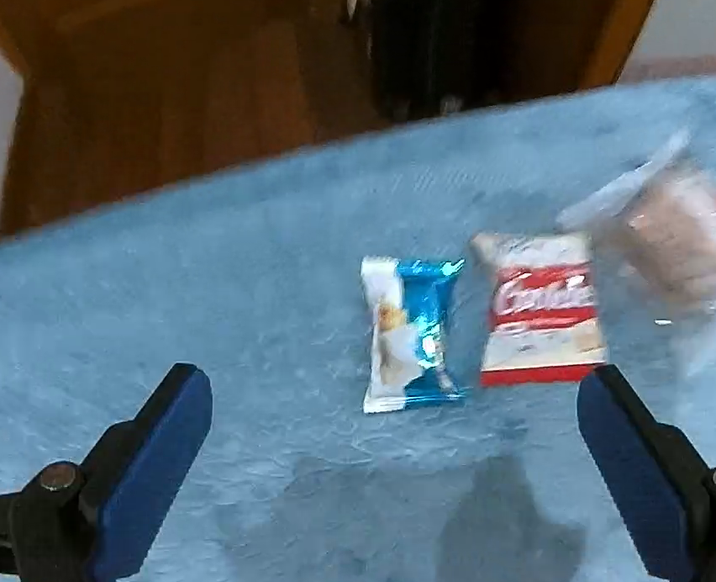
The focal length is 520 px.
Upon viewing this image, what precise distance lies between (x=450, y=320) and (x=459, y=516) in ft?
0.348

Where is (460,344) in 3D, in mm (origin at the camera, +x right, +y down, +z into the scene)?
(55, 29, 272)

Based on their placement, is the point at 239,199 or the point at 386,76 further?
the point at 386,76

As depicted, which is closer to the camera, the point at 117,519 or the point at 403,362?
the point at 117,519

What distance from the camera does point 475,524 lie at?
0.804 feet

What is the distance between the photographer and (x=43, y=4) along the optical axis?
97.2 centimetres

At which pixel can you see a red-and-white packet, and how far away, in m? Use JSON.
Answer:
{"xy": [539, 324], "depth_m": 0.261}

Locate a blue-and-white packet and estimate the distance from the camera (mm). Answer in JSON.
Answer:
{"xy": [409, 330], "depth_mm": 260}

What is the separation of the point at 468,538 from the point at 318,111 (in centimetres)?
103.8

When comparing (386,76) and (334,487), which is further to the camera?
(386,76)

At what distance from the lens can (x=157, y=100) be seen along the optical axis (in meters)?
1.170

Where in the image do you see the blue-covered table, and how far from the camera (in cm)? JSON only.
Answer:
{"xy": [223, 301], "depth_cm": 29.1}

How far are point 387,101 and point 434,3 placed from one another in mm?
273

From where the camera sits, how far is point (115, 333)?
0.291m

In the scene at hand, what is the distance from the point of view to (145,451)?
8.6 cm

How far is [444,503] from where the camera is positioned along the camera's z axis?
250 mm

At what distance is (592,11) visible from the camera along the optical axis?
0.580 m

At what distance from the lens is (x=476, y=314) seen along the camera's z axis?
0.276 metres

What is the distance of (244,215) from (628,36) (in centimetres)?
59.6

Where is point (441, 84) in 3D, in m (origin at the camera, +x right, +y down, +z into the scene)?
(0.161, -0.398, 0.935)
